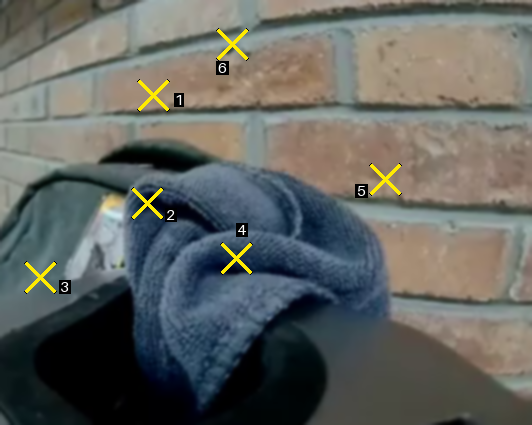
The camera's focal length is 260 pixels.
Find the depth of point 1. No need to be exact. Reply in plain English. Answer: About 8 in from the camera.
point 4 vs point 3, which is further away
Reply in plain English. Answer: Point 3 is further.
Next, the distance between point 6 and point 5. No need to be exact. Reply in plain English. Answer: Around 5 in, point to point.
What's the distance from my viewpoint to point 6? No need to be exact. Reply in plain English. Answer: Around 7 in.
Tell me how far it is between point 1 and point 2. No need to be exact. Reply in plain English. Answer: I get 6 in.
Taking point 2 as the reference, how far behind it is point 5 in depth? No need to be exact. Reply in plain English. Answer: Around 3 in, I think.
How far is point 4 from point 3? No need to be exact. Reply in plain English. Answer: roughly 7 in
